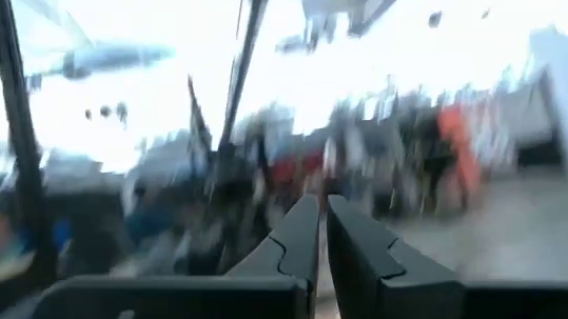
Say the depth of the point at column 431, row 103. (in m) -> 3.688
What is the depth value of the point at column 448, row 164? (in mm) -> 3608
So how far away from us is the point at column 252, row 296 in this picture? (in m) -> 0.035
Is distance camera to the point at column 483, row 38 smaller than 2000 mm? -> No
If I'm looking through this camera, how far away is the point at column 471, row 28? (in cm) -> 360.4
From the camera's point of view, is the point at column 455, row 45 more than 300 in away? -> No
